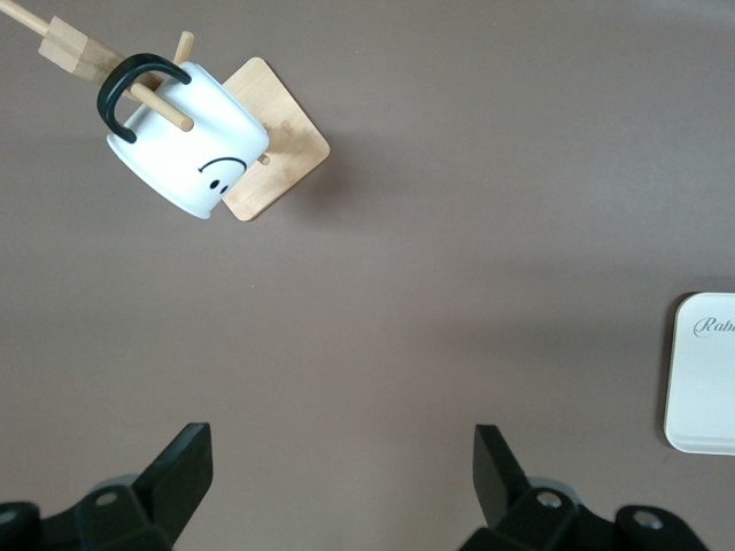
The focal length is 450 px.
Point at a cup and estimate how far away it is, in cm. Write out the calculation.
Location: (192, 167)
Opposite edges: (136, 172), (215, 80)
Span in the image = √((215 − 136)² + (172 − 80)²) = 121 px
Real span ≈ 8.3 cm
Distance = focal length × real span ÷ span in the image = 450 × 8.3 ÷ 121 = 30.9 cm
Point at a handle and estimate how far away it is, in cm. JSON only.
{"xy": [139, 63], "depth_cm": 27.5}
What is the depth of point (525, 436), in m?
0.626
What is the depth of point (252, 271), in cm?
63.0
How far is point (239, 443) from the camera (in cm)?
66.6
